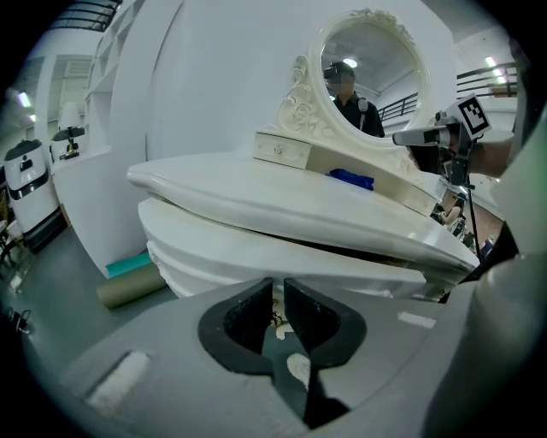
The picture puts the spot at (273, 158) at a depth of 0.366 m.
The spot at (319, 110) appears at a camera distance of 0.368 m.
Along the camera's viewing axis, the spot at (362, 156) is 0.402 m out.
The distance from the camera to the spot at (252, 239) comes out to 0.122 m.
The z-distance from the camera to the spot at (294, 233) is 0.121 m.
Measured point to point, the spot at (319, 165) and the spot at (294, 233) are 0.401 m apart.
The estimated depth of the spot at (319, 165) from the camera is 0.439 m.
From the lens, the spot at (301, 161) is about 0.365 m away.
